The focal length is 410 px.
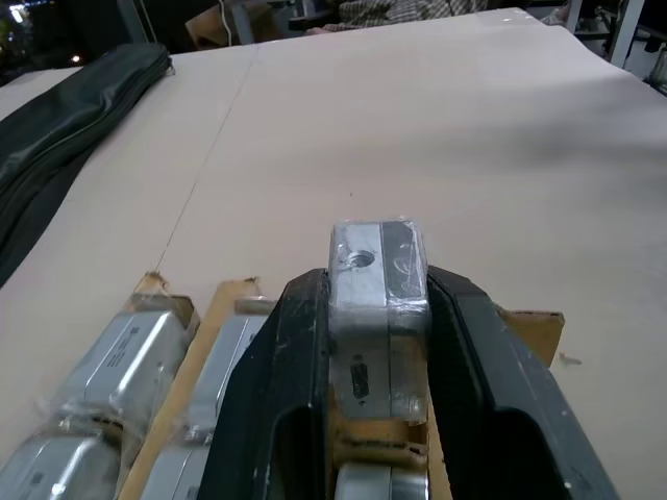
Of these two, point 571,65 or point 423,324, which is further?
point 571,65

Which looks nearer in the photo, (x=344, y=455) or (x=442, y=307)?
(x=442, y=307)

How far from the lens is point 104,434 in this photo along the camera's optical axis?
11.9 centimetres

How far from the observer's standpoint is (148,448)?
11.8 centimetres

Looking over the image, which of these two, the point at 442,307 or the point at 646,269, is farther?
the point at 646,269

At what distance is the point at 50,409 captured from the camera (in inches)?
4.89

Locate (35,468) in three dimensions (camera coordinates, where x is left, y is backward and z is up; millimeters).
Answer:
(78, -107, -57)

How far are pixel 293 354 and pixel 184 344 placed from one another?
4.08 inches

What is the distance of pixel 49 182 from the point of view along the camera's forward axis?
0.31 meters

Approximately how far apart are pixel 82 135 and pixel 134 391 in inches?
12.56

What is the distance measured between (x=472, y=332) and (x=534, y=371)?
0.42 inches

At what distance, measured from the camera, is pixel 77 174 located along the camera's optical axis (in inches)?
13.75

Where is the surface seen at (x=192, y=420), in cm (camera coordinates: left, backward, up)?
(3.9, -11.3, -4.7)

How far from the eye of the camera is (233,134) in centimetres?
37.5

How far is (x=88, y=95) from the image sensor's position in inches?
16.20

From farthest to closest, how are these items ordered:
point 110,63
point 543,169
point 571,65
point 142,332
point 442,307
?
point 110,63 → point 571,65 → point 543,169 → point 142,332 → point 442,307

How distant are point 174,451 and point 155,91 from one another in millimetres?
500

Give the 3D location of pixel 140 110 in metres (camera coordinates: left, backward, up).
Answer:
(0.216, -0.456, 0.157)

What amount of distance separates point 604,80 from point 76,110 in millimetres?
481

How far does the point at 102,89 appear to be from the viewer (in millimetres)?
425

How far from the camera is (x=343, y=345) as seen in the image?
82 millimetres

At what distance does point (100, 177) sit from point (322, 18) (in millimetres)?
884

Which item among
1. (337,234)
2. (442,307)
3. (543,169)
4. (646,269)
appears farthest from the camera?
(543,169)
